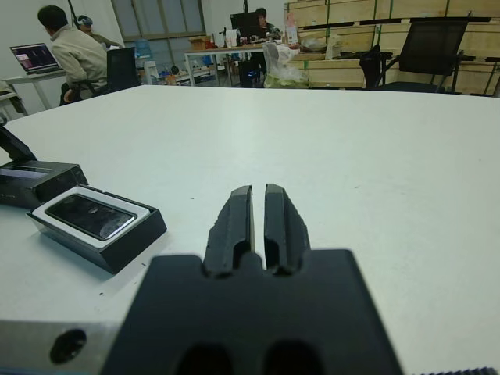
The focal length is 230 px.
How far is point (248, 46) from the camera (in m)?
3.095
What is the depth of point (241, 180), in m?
0.249
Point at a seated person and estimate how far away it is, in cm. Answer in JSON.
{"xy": [73, 51], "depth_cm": 177.0}
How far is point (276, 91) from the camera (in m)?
0.606
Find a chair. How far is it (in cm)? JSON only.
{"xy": [433, 51], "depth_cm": 173.5}
